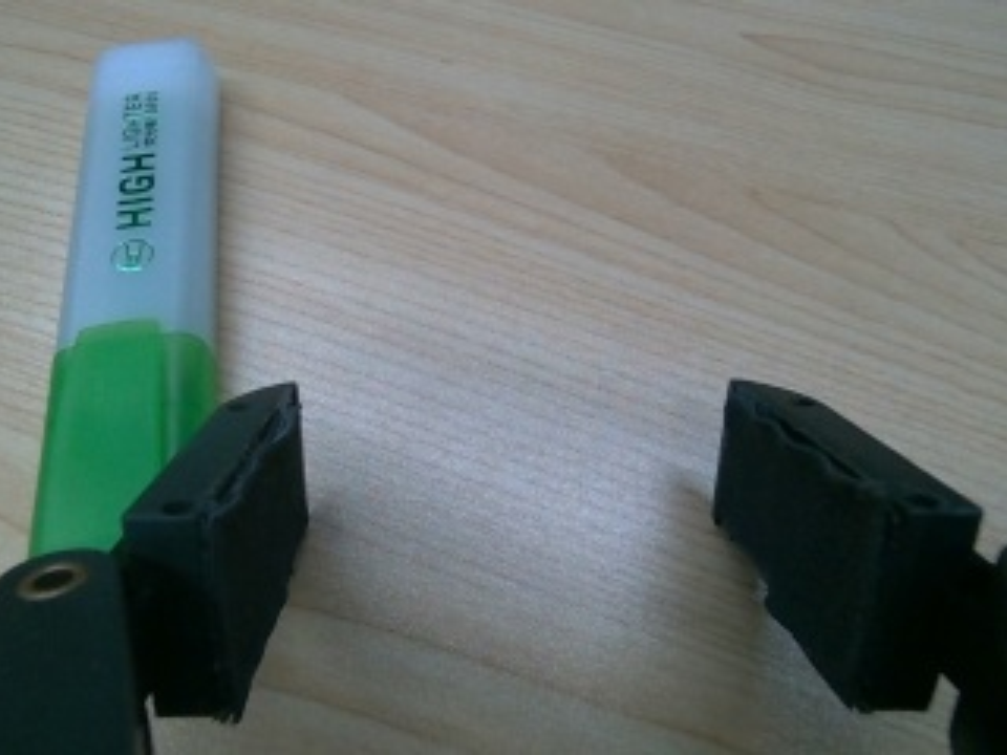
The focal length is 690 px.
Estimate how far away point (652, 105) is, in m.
0.158
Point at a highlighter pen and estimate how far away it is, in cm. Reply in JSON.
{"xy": [136, 366], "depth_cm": 10.6}
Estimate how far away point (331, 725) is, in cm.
9.4
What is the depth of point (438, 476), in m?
0.113
